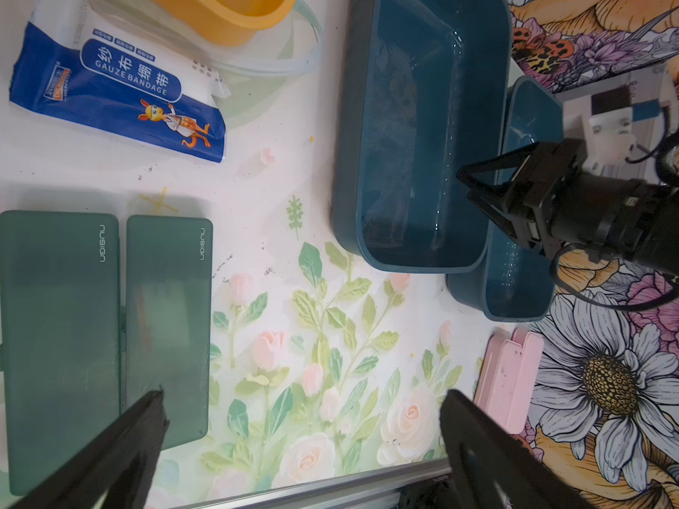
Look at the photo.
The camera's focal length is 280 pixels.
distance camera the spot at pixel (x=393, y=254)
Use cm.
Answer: 38 cm.
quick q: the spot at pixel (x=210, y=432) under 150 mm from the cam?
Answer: No.
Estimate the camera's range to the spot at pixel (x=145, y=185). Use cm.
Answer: 23 cm.
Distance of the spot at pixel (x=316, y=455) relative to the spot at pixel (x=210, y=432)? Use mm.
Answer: 153 mm.
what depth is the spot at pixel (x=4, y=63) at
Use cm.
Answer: 17 cm.
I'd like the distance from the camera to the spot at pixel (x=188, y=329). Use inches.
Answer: 10 in.
